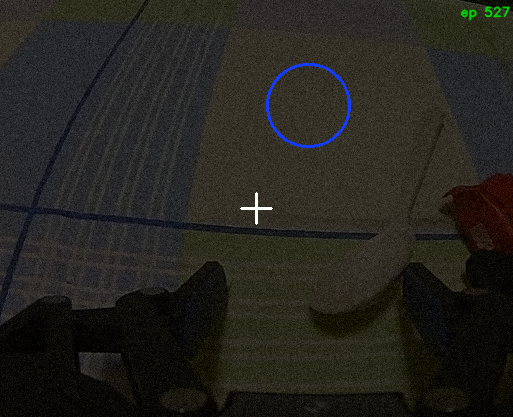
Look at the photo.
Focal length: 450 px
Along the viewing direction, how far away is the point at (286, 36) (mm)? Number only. 295
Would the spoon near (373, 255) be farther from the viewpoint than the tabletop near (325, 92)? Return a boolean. False
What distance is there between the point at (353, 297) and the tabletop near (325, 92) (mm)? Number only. 143
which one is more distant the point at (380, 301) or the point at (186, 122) point at (186, 122)
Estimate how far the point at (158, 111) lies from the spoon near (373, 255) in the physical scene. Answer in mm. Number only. 139
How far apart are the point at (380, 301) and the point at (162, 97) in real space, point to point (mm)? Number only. 159
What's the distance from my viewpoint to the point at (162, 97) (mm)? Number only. 243
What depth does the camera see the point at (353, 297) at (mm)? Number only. 155
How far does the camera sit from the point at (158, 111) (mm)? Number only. 235
